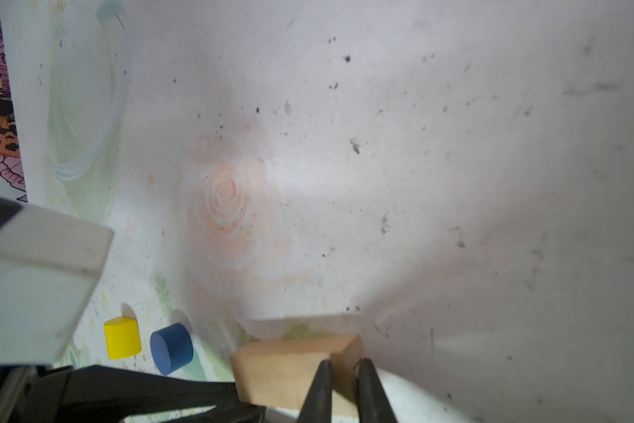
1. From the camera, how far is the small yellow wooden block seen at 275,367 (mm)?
113 millimeters
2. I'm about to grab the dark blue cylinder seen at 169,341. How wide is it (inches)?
1.2 inches
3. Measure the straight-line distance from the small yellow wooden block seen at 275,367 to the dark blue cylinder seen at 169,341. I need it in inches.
4.2 inches
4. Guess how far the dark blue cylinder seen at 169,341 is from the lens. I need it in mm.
170 millimeters
